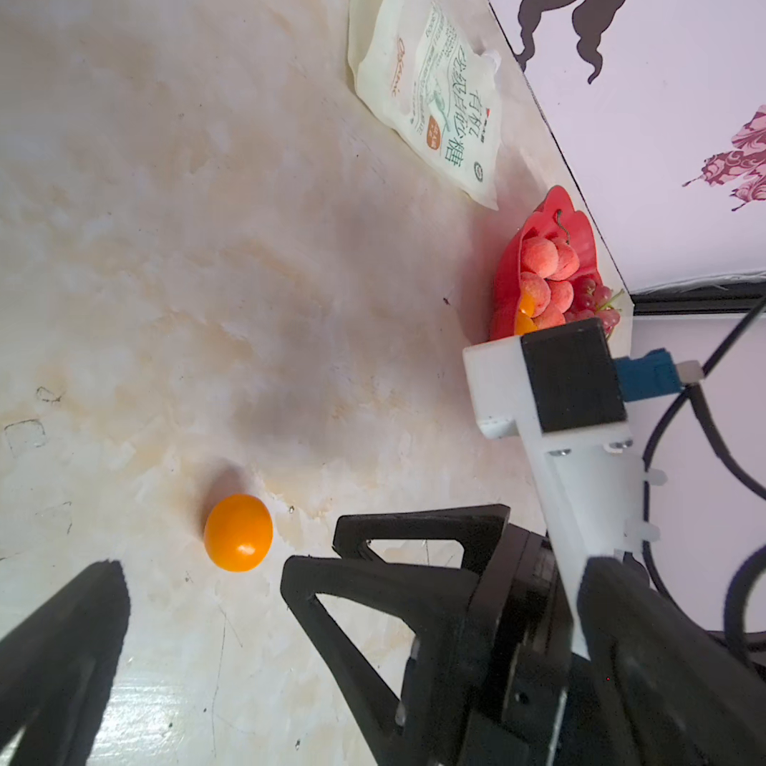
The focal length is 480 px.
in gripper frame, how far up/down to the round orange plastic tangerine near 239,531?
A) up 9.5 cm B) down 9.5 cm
B

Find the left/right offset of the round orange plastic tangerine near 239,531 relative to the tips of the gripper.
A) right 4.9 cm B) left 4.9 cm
B

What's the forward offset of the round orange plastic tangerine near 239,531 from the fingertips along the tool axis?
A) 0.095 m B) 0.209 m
A

